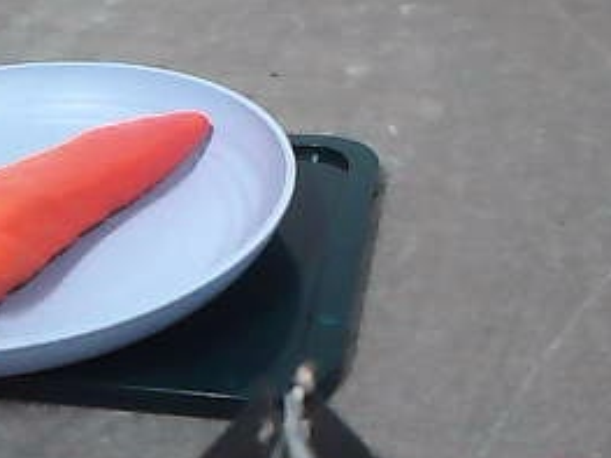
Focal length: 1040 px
proximity winner the surface at <502, 363> vs the surface at <440, 177> = surface at <502, 363>
closer: the surface at <572, 140> or the surface at <568, 442> = surface at <568, 442>
closer to camera (the surface at <574, 10> vs the surface at <423, 168>) = surface at <423, 168>
distance from camera to the surface at <91, 366> (mm) = 318
distance between the surface at <502, 363> and the surface at <423, 168> (mm) = 124
